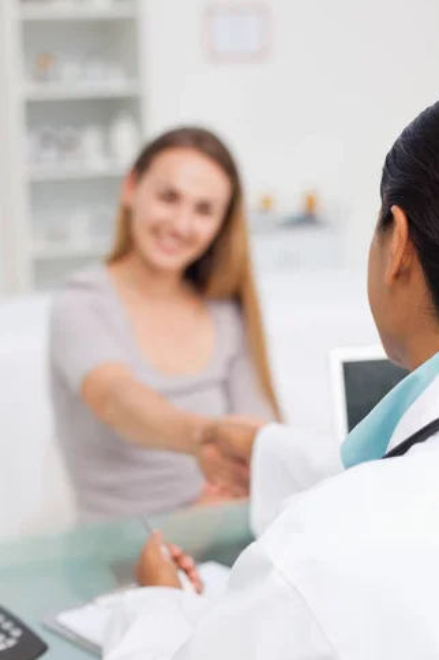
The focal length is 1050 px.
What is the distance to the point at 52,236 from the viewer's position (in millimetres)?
4336

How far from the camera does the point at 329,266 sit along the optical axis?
4522 millimetres

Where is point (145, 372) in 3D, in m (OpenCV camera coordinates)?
(-0.12, 0.07, 1.71)

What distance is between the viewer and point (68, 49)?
4.47 metres

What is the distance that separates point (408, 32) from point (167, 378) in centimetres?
371

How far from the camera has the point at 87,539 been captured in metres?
1.33

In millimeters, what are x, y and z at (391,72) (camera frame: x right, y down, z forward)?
(815, -1214, 4966)

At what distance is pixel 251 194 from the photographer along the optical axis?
4.84m

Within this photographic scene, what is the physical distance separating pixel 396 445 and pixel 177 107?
163 inches

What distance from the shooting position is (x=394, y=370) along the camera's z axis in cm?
116

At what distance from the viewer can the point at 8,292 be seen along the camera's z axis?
450cm

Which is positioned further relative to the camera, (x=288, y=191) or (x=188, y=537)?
(x=288, y=191)

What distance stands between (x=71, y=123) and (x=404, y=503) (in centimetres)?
406

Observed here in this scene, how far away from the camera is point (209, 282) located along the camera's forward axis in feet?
6.07

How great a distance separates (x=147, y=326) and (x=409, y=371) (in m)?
1.00

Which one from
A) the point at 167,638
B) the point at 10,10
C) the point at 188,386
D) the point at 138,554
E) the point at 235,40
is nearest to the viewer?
the point at 167,638

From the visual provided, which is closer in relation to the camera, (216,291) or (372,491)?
(372,491)

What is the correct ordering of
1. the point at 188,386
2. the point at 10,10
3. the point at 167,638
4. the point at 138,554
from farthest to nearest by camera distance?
the point at 10,10, the point at 188,386, the point at 138,554, the point at 167,638

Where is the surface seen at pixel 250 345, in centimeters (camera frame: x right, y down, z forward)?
(5, 3, 182)

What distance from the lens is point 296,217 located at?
4502mm

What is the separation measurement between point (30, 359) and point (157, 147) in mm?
443

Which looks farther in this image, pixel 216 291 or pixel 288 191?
pixel 288 191

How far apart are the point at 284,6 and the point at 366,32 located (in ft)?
1.35
